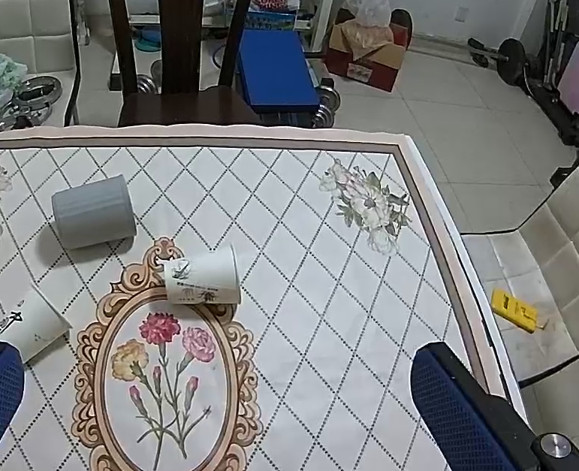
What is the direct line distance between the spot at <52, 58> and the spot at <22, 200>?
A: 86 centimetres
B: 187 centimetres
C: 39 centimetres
A: 86 centimetres
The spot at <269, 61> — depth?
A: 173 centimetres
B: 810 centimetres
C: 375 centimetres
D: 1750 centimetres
A: 173 centimetres
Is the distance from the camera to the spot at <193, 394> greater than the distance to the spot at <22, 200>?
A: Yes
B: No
B: No
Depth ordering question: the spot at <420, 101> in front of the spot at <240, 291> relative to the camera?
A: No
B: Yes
A: No
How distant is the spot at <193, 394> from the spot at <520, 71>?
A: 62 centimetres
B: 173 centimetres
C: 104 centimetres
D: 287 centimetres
D: 287 centimetres
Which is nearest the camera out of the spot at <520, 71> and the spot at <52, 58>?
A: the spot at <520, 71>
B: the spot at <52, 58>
B: the spot at <52, 58>
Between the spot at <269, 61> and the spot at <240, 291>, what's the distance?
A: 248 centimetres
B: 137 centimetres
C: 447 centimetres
B: 137 centimetres
